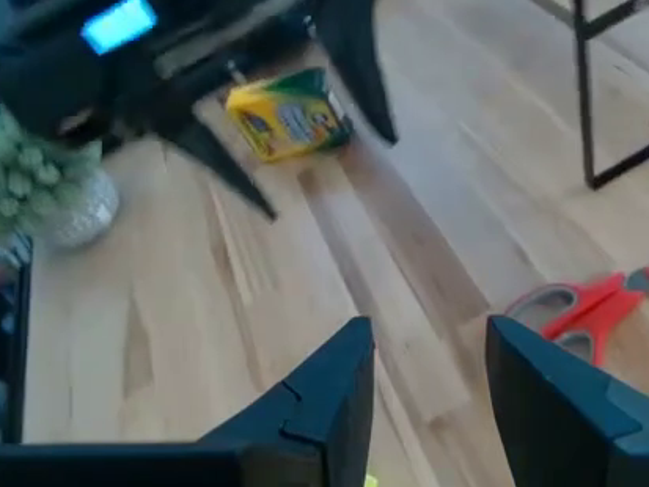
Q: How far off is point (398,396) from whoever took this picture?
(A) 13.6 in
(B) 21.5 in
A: A
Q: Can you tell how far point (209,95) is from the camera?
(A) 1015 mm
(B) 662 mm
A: B
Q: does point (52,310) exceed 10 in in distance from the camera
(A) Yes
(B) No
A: A
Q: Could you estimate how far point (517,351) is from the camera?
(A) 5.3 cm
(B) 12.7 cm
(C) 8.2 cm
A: C
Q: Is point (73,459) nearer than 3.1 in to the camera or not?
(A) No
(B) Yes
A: B
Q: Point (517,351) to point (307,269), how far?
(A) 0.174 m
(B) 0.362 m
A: B
